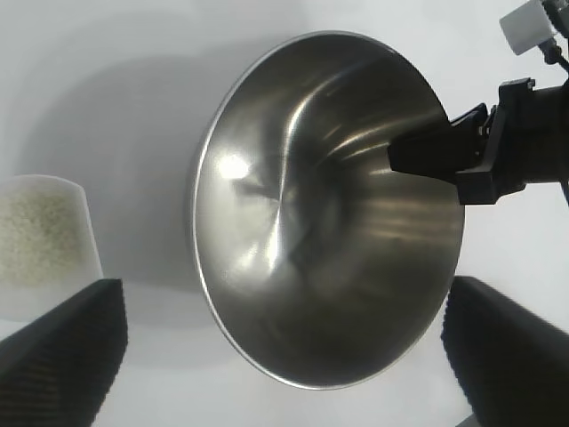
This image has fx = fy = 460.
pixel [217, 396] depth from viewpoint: 370 mm
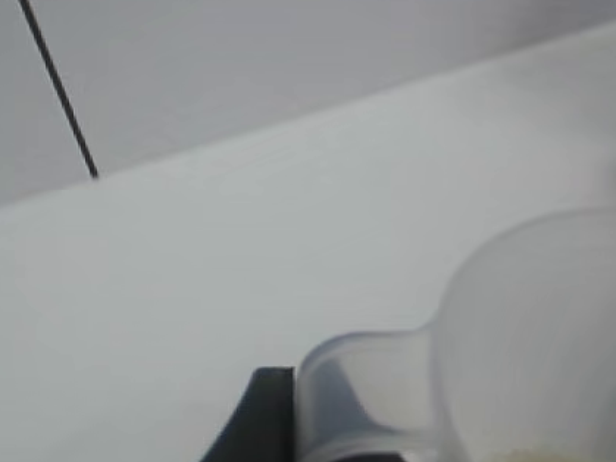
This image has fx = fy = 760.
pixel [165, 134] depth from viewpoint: 392 mm
